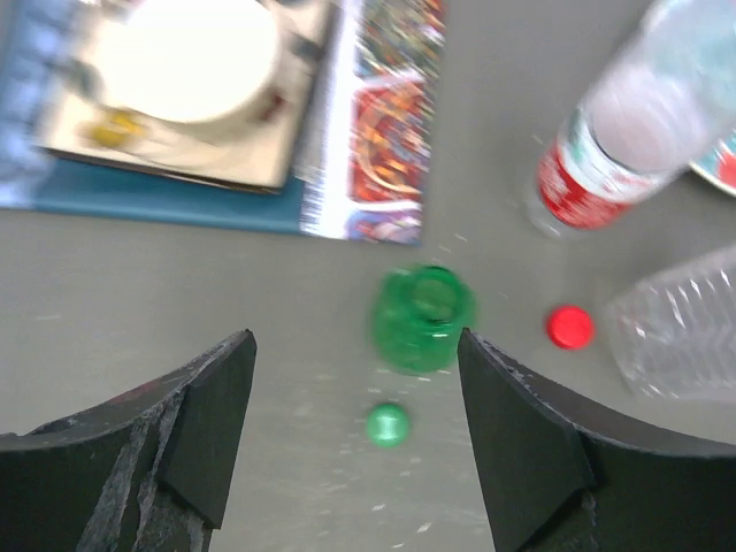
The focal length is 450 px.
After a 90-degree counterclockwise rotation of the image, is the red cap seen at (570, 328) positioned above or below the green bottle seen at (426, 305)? above
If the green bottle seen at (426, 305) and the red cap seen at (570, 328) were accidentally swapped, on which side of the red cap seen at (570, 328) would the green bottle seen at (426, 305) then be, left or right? right
